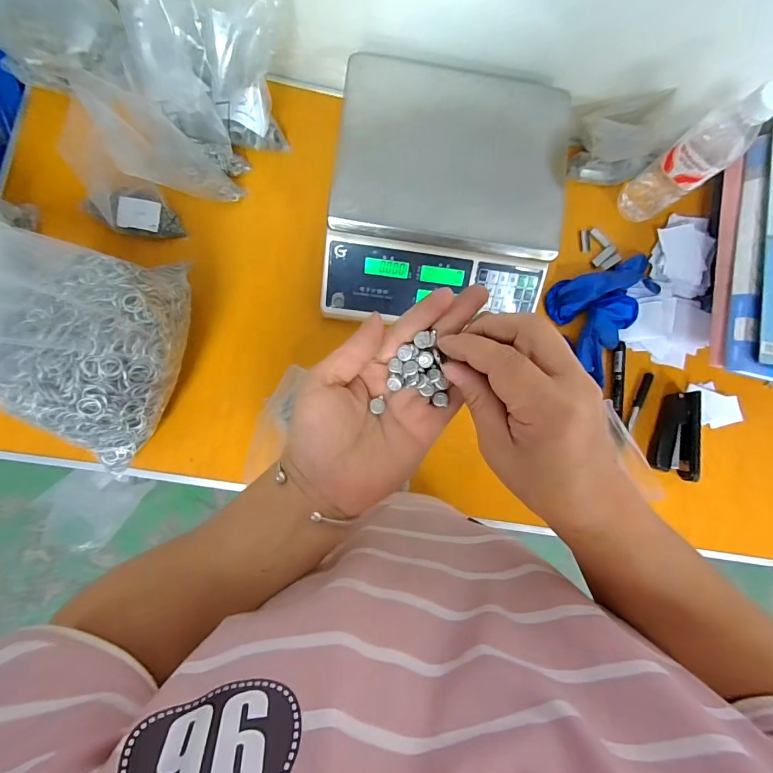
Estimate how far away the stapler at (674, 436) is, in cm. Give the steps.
Endpoints: (686, 391), (684, 480)
Physical size: about 13.0 cm
Size in the image = sqrt((686 - 684)^2 + (480 - 391)^2) = 89 px
Focal length: about 410 px
Distance from the camera = focal length * physical size / size in the image = 410 * 13.0 / 89 = 59.9 cm
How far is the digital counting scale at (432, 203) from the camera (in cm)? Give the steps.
Endpoints: (391, 56), (391, 320)
Physical size: about 35.9 cm
Size in the image = 320 - 56 = 264 px
Distance from the camera = focal length * physical size / size in the image = 410 * 35.9 / 264 = 55.8 cm
